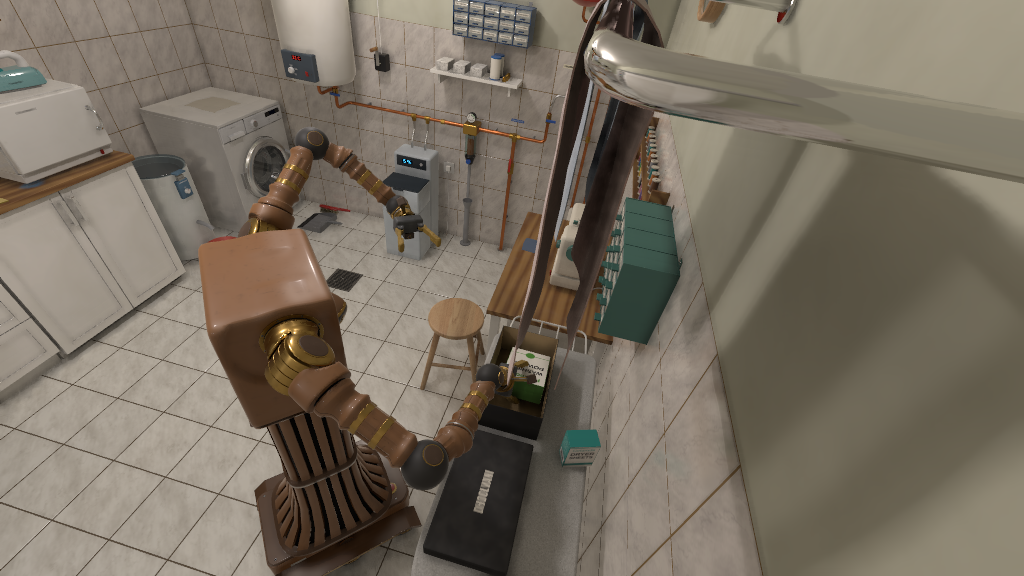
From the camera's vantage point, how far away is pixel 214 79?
3143mm

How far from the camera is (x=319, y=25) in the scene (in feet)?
7.748

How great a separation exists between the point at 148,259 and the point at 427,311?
166.0 cm

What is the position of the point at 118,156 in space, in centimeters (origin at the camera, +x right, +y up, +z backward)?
(-207.5, 69.3, -218.3)

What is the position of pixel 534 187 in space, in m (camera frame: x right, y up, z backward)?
(0.168, 0.749, -3.084)

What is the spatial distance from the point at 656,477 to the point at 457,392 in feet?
5.350

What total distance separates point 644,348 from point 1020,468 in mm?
943

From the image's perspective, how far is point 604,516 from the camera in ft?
3.833

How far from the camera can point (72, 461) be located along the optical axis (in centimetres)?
182.8

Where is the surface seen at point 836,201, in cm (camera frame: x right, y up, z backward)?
(37.4, 10.0, -47.7)

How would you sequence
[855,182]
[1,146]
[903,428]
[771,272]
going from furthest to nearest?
[1,146] > [771,272] > [855,182] > [903,428]

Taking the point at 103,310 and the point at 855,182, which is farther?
the point at 103,310

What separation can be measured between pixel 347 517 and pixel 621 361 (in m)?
1.156

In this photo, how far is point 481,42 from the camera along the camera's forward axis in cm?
256.9

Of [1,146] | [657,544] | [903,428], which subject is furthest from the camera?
[1,146]

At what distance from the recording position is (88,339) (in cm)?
223.9

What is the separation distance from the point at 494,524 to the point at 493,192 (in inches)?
100.58

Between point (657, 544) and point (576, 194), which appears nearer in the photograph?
point (657, 544)

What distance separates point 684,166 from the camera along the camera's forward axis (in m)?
1.245

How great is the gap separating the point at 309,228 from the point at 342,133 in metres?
0.790

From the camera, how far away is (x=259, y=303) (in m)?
0.848

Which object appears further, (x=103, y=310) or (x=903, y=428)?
(x=103, y=310)

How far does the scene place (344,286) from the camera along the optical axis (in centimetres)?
287.9
